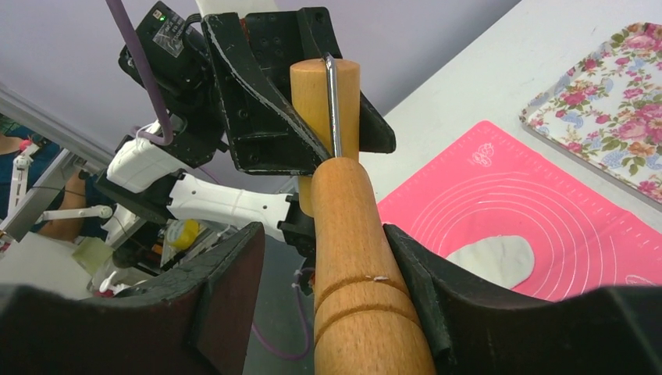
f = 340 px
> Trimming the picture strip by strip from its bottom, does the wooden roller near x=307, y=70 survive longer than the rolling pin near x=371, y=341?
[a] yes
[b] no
[a]
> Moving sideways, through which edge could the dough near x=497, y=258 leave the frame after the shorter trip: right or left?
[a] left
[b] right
[b]
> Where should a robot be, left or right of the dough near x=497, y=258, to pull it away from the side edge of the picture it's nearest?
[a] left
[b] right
[a]
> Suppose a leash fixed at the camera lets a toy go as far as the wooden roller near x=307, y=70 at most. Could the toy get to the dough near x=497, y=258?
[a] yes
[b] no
[b]
